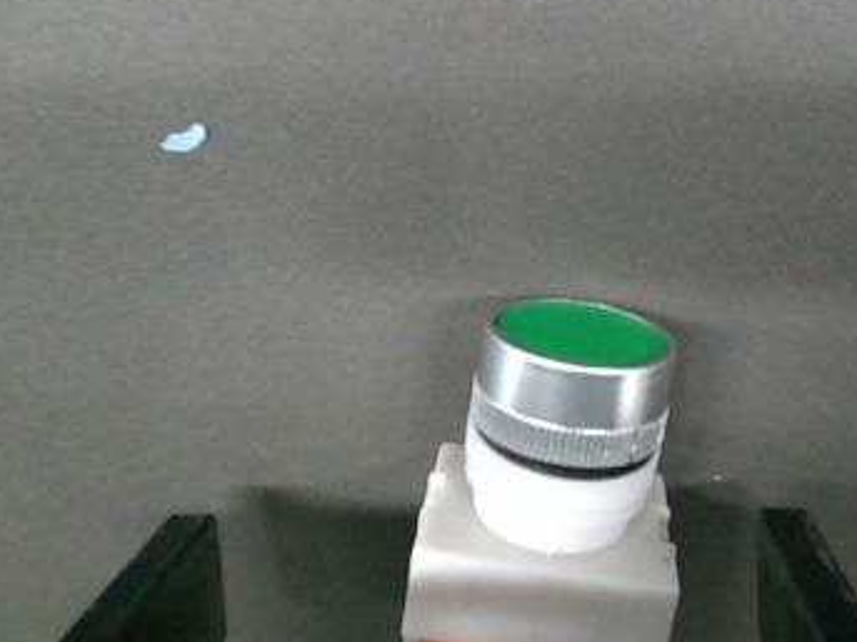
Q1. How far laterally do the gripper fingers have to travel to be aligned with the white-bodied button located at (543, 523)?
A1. right 0.3 inches

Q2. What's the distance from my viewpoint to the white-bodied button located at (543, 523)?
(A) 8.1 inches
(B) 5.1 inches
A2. B

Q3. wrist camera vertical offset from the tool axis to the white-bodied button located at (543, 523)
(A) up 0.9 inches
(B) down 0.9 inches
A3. A

